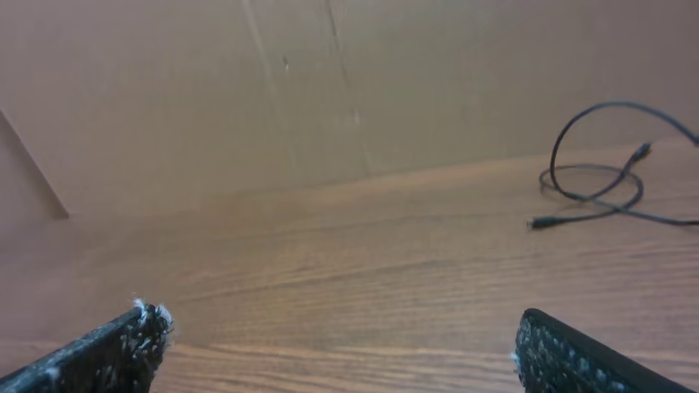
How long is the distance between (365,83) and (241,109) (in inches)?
9.47

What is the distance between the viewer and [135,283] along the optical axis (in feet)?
1.745

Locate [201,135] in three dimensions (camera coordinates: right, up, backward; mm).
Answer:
(-291, 117, -709)

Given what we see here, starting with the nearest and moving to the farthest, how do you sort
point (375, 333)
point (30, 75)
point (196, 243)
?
point (375, 333)
point (196, 243)
point (30, 75)

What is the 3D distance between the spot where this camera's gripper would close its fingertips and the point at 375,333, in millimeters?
254

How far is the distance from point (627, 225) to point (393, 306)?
26.1 cm

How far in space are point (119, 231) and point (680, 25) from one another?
3.308 ft

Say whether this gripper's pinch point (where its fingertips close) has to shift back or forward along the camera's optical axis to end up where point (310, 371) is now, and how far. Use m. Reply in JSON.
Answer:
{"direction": "forward", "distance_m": 0.215}

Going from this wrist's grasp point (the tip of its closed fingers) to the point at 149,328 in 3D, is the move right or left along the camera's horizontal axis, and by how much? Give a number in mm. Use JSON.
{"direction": "left", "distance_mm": 47}

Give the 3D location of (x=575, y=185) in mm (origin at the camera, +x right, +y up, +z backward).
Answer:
(299, 12, -461)

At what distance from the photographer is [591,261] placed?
0.337 meters

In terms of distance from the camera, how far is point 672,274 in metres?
0.301

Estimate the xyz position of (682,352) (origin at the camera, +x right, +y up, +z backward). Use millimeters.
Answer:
(232, -109, -244)

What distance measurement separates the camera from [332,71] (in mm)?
590

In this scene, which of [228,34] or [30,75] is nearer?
[228,34]

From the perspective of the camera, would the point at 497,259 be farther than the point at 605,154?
No

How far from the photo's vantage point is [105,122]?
0.753 meters

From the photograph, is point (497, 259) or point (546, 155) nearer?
point (497, 259)

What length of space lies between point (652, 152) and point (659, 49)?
13.6cm

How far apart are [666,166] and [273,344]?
1.712 feet

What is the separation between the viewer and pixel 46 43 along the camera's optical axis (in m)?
0.695

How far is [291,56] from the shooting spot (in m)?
0.595

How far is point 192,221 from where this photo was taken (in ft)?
2.276

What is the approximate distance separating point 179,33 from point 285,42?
0.651 feet

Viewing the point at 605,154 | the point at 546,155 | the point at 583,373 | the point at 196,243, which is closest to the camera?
the point at 583,373

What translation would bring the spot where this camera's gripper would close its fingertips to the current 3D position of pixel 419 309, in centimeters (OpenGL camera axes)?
(7.1, -7.6, -24.7)

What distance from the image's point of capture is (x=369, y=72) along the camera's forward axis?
57.6 cm
